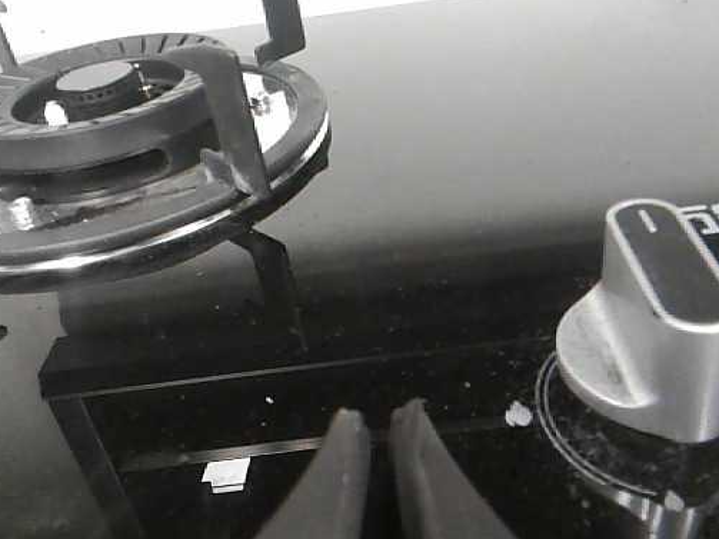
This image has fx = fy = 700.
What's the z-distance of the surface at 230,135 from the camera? About 26.1 centimetres.
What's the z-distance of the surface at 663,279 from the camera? About 14.7 centimetres.
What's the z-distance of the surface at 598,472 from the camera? About 15.8 centimetres.
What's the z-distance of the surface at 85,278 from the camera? About 26.5 centimetres.
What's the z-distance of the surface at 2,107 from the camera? About 34.1 centimetres.
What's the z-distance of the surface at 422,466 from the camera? About 9.2 centimetres.
